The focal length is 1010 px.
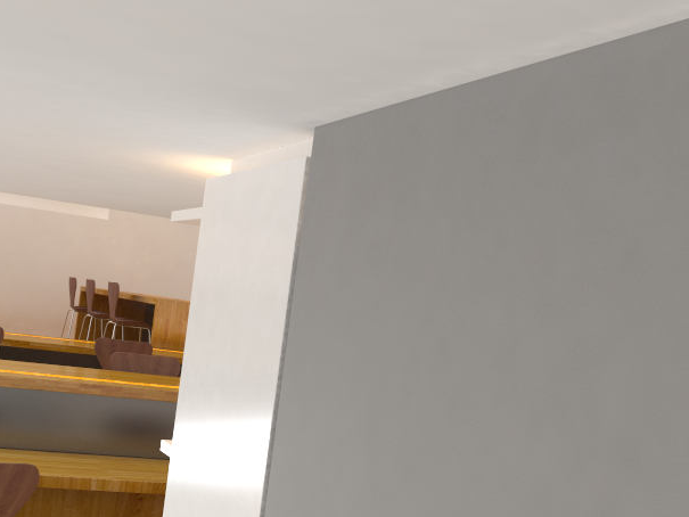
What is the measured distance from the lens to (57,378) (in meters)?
4.34

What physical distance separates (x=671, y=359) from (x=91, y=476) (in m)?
3.57

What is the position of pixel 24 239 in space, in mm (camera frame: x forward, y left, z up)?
(10747, 3475, 210)

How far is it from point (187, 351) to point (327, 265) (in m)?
0.44

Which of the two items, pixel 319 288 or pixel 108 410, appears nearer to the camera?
pixel 319 288

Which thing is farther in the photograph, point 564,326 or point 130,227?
point 130,227

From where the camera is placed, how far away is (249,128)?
1.09 m

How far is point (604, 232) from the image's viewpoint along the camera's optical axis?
2.03 feet

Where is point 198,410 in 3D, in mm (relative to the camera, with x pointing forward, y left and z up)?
(1267, 185, -193)

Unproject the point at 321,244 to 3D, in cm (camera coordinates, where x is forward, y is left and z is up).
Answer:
(99, 2, 1)

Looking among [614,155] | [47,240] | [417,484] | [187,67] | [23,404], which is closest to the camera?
[614,155]

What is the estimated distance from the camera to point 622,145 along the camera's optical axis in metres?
0.62

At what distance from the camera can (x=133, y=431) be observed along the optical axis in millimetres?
4426

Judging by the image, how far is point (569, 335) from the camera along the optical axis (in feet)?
2.07

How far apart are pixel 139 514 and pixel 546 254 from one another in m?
4.03

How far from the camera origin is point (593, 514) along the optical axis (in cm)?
59

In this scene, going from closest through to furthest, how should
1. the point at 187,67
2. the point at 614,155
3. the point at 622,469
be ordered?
1. the point at 622,469
2. the point at 614,155
3. the point at 187,67

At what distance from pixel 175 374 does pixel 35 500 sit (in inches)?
52.9

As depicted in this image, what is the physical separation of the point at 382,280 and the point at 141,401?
375 cm

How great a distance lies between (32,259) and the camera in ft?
35.4

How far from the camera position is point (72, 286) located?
9.99m
